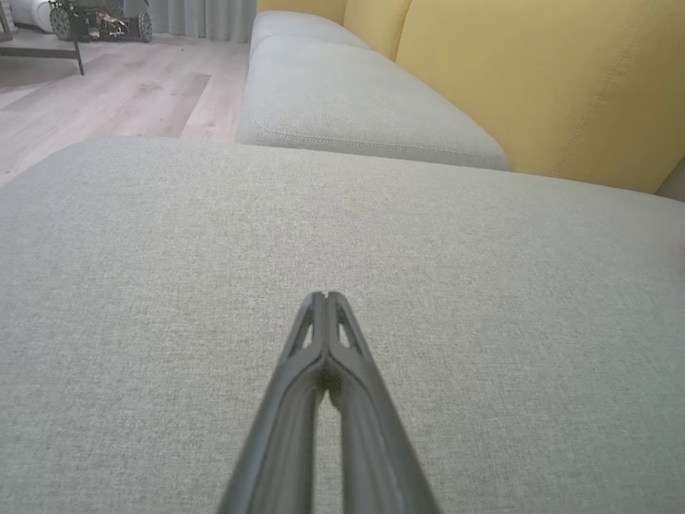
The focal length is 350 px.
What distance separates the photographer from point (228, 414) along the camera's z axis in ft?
0.591

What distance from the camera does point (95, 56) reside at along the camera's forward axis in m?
2.136

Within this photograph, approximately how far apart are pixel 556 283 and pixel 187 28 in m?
3.890

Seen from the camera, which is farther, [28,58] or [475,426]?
[28,58]

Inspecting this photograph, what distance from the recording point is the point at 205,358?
0.200 m

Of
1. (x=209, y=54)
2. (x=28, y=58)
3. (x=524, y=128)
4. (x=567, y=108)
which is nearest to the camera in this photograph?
(x=567, y=108)

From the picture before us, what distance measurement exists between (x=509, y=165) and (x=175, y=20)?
11.637 ft

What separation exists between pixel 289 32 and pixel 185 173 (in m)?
1.592

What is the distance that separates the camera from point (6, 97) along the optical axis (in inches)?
54.73

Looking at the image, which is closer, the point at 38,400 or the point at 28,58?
the point at 38,400

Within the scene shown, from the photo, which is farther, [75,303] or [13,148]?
[13,148]

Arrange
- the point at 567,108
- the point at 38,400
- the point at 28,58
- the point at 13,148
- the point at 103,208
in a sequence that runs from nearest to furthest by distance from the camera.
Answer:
the point at 38,400, the point at 103,208, the point at 567,108, the point at 13,148, the point at 28,58

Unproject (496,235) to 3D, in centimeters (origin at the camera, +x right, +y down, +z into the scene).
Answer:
(15.0, -2.0, 34.9)

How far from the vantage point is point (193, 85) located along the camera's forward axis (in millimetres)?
1926

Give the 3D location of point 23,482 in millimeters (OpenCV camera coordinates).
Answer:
(-146, 103, 141)

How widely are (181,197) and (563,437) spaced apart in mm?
349

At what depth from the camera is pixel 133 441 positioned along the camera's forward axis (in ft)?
0.531

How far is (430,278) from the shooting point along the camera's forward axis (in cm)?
28.4

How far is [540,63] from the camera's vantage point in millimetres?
746

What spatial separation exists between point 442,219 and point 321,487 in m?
0.270

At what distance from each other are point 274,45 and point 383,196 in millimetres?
1139

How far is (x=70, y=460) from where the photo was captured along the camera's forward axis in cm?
15.1

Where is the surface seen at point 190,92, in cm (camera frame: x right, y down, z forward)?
(-80.1, -86.7, 181.3)
